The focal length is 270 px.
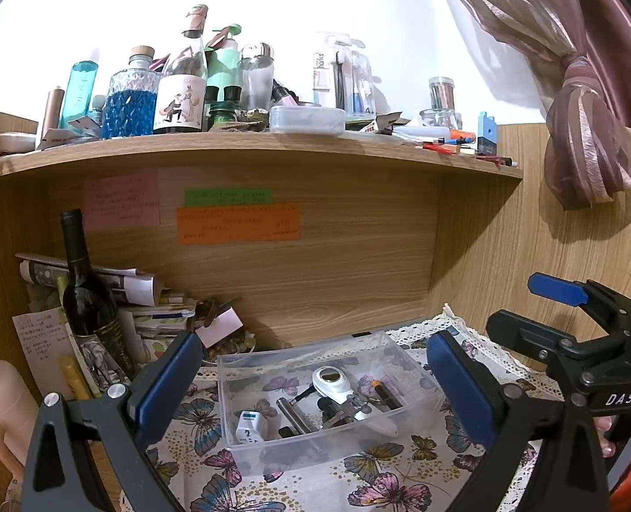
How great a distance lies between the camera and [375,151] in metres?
0.250

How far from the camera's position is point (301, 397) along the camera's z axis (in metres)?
0.359

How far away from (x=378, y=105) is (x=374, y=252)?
0.991 feet

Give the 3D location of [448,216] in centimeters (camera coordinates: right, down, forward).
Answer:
(28.5, -8.5, 53.3)

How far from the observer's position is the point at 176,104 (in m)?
0.203

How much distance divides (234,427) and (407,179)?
0.529m

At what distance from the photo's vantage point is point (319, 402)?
340 mm

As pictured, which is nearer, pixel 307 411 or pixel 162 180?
pixel 307 411

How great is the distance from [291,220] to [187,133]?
0.286m

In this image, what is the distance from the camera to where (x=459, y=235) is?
507 millimetres

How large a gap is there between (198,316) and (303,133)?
31.6 centimetres

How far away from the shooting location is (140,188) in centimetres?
36.4

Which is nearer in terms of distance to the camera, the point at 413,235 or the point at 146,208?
the point at 146,208

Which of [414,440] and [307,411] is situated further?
[307,411]

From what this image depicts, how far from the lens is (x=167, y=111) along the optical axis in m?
0.203

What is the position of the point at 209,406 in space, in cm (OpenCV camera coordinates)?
(-14.9, 21.2, 32.0)

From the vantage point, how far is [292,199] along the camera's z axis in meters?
0.456

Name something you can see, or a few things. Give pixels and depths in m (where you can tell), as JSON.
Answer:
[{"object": "wood-grain back panel", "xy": [315, 271], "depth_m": 0.507}, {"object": "matt white plastic adapter", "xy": [250, 428], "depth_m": 0.260}, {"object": "butterfly-print cloth", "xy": [315, 492]}, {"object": "brushed metal cylinder", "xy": [292, 417], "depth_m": 0.308}, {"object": "dark glass wine bottle", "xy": [84, 288]}, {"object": "clear plastic bin", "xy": [270, 446]}]
